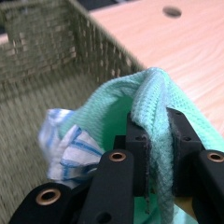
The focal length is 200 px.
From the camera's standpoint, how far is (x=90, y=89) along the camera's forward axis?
33.1 centimetres

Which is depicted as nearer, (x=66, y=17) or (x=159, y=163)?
(x=159, y=163)

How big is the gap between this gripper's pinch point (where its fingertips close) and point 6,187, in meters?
0.21

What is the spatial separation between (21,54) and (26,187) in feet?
0.59

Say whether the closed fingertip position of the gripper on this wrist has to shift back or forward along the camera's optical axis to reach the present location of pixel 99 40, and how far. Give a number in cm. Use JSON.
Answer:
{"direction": "forward", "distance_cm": 14.5}

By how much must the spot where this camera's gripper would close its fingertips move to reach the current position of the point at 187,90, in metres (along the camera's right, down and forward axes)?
(0.111, -0.047, 0.237)

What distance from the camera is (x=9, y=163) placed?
261mm

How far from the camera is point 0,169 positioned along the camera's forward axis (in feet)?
0.84

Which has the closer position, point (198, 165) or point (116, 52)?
point (198, 165)

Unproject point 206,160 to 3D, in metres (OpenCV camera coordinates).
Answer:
(0.032, 0.017, 0.065)

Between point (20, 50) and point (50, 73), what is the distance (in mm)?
58

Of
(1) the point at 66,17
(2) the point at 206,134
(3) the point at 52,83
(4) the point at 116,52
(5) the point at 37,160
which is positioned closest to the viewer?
(2) the point at 206,134

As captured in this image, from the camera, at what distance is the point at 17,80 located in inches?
13.12

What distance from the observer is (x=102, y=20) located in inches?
17.81

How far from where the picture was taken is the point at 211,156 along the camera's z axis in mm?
68

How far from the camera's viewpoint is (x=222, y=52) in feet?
1.36

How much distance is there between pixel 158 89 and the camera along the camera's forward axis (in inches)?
3.99

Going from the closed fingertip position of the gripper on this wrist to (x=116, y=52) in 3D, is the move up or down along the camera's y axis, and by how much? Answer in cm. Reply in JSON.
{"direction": "up", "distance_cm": 7.6}

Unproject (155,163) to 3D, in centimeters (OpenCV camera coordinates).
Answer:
(1.9, 2.2, 8.5)

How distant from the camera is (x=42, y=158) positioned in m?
0.27

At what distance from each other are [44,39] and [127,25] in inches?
8.35

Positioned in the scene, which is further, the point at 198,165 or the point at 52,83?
the point at 52,83

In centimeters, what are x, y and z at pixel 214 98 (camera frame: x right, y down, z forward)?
(18.1, -2.4, 34.0)

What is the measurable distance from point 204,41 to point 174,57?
0.335ft

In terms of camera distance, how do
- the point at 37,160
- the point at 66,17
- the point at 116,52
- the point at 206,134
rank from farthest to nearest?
the point at 66,17 → the point at 37,160 → the point at 116,52 → the point at 206,134

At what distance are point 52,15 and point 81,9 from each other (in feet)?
0.16

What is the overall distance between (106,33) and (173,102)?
0.15 meters
